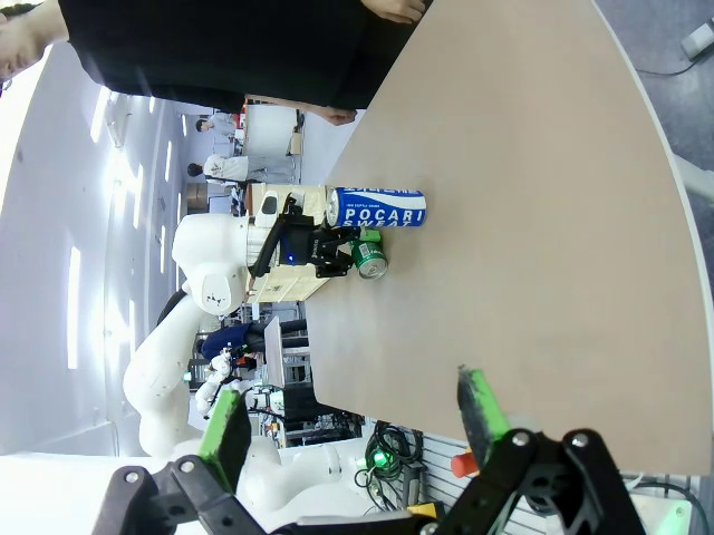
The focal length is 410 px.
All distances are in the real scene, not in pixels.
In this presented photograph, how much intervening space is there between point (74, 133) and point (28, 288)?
67.93 inches

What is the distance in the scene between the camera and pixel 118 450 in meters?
3.533

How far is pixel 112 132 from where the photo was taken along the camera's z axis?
4.045 meters

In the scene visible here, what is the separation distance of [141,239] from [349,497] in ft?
17.025

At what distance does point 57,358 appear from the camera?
263.3 centimetres

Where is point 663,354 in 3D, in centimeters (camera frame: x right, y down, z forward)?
(22.4, 5.8, 23.9)

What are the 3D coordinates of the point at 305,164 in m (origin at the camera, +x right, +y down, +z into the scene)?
(-0.792, -1.585, 5.499)

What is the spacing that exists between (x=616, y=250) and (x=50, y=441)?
3.396 meters

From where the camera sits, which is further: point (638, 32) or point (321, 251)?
point (638, 32)

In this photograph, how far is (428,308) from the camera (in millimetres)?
567

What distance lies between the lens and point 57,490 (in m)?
1.360

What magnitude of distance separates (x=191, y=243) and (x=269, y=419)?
312.0cm

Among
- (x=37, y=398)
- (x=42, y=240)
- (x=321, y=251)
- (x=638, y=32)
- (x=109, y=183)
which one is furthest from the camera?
(x=109, y=183)

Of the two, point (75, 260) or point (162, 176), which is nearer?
point (75, 260)

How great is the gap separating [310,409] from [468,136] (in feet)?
9.886

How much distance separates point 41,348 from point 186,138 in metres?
4.149

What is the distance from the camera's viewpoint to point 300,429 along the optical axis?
3.480 metres

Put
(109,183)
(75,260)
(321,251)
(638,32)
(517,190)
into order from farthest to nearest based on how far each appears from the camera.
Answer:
(109,183) → (75,260) → (638,32) → (321,251) → (517,190)

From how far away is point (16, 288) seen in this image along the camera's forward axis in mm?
2109

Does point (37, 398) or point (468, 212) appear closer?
point (468, 212)

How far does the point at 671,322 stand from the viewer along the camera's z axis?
9.23 inches

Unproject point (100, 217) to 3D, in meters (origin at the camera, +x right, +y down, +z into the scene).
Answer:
(-2.988, -0.682, 3.954)

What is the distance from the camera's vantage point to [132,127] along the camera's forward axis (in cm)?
470.0
